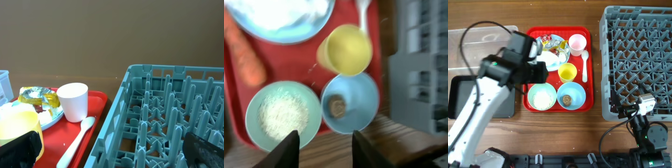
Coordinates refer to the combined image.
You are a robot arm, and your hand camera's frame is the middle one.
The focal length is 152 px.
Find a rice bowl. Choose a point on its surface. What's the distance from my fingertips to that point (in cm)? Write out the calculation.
Where the fingertips would meet: pixel (325, 138), depth ≈ 9.5 cm
Rice bowl: pixel (254, 126), depth ≈ 24.4 cm
Ahead = object depth - fingertip depth = 24.4 - 9.5 = 14.9 cm
Right of the fingertips ≈ -11.7 cm
Down from the fingertips ≈ 3.4 cm
Straight-line distance = sqrt(ahead^2 + right^2 + down^2) = sqrt(14.9^2 + (-11.7)^2 + 3.4^2) = 19.2 cm
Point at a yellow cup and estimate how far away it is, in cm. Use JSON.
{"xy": [346, 49], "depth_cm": 27.4}
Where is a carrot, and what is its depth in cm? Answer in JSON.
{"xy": [240, 51], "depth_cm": 22.3}
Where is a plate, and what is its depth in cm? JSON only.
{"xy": [287, 38], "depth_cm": 26.1}
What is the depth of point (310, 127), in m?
0.27
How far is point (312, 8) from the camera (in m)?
0.25
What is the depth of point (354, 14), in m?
0.31
